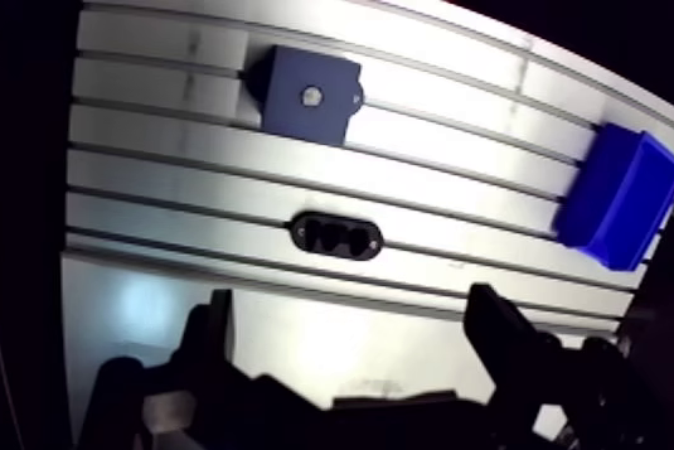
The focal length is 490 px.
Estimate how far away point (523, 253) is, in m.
0.543
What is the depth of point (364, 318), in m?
0.569
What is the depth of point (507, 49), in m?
0.447
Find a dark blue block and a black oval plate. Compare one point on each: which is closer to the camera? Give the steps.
Dark blue block: at (306, 93), depth ≈ 39.6 cm
Black oval plate: at (337, 236), depth ≈ 51.5 cm
Depths: 39.6 < 51.5
Closer: dark blue block
